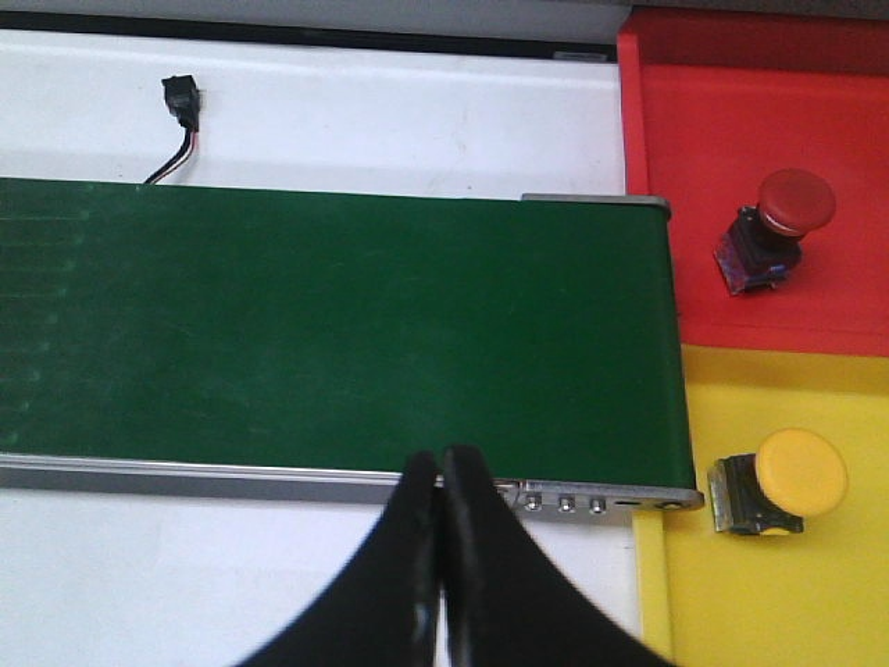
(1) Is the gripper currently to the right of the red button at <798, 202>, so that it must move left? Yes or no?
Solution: no
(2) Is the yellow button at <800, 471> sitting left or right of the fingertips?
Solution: Right.
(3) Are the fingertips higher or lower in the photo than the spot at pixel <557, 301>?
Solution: The fingertips are lower in the photo.
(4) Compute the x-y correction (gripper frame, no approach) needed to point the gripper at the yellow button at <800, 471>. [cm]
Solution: Shift 15.0 cm right and 9.4 cm down.
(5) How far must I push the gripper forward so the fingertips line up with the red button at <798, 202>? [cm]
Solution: 25.7 cm forward.
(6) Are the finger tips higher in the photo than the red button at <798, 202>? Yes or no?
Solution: No.
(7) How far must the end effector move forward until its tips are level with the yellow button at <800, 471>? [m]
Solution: Estimated 0.156 m.
